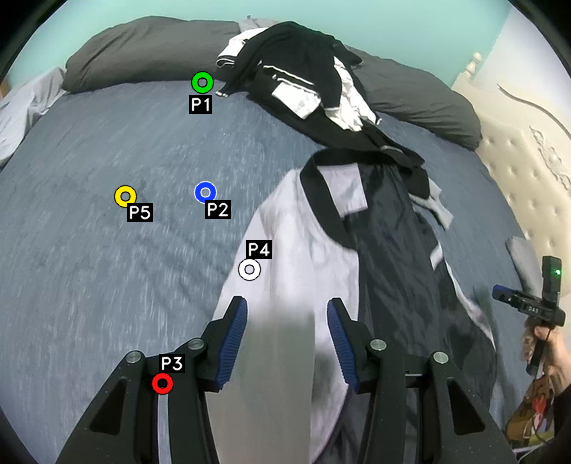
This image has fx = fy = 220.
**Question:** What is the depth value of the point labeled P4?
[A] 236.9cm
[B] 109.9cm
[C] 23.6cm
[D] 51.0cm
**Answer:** C

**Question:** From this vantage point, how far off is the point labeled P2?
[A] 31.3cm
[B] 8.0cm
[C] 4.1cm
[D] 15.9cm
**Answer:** A

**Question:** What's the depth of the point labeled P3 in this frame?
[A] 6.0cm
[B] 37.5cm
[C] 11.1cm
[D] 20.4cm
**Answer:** A

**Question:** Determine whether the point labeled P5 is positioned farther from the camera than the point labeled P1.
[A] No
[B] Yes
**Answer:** A

